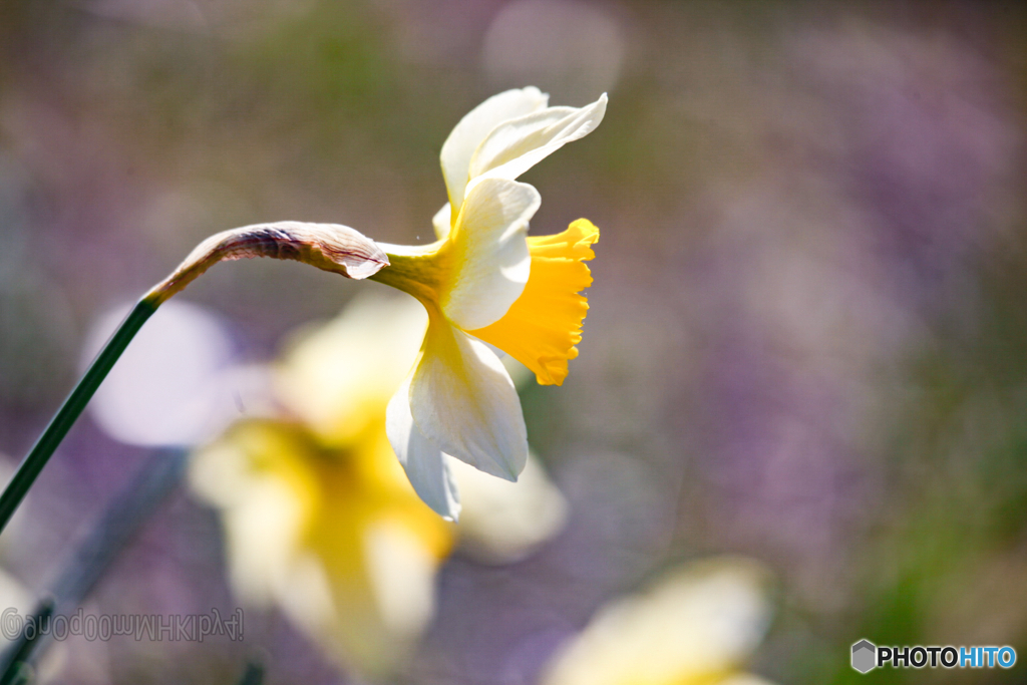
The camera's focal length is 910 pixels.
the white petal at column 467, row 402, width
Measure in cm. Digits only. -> 1.8
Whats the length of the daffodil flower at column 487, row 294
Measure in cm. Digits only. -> 7.9
